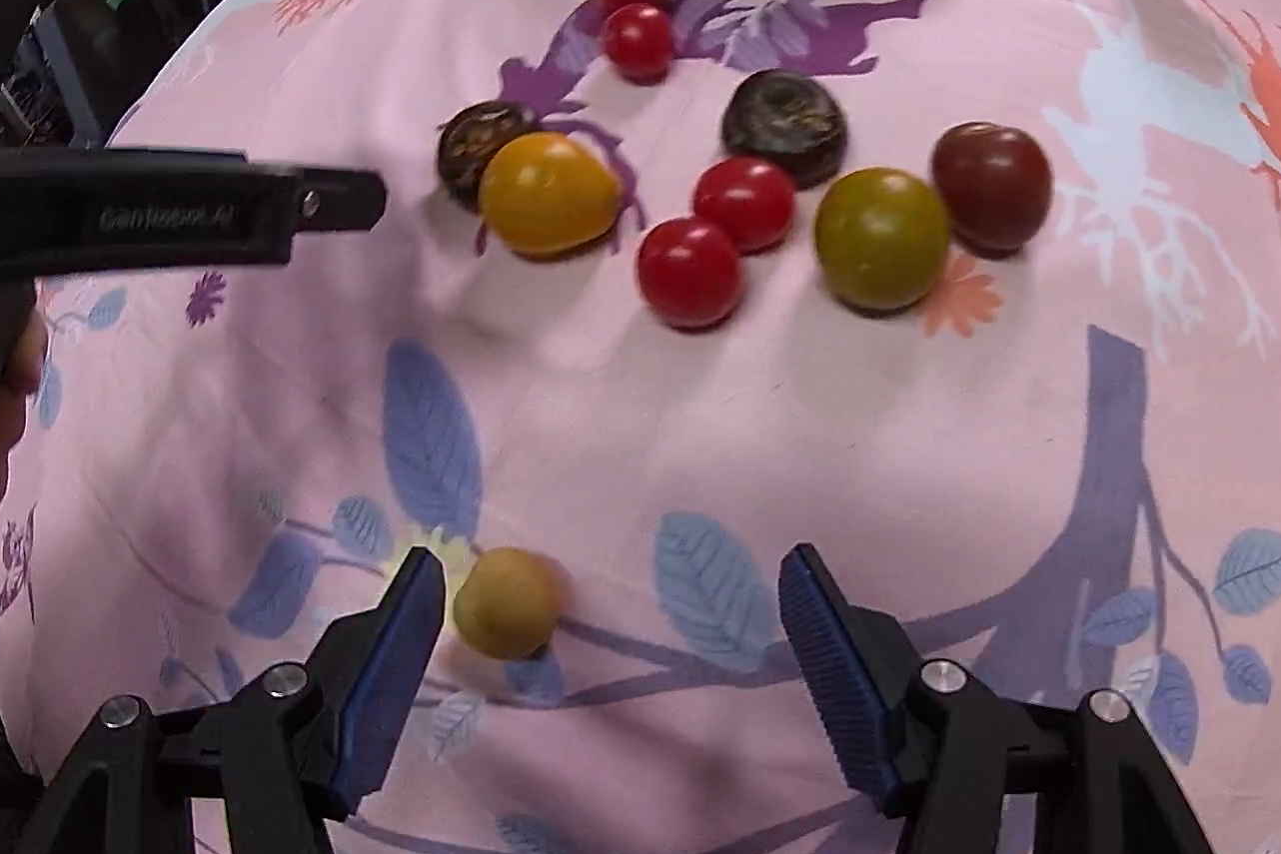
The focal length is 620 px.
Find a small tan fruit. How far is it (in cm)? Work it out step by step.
Position in the image: (507, 600)
Edges: (464, 581), (556, 627)
Size in pixels = sqrt((556 - 464)^2 + (627 - 581)^2) = 103 px
Real size ≈ 2.5 cm
Depth = focal length * real size / size in pixels = 620 * 2.5 / 103 = 15.0 cm
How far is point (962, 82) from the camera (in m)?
0.189
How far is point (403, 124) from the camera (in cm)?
24.4
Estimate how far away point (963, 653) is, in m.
0.127
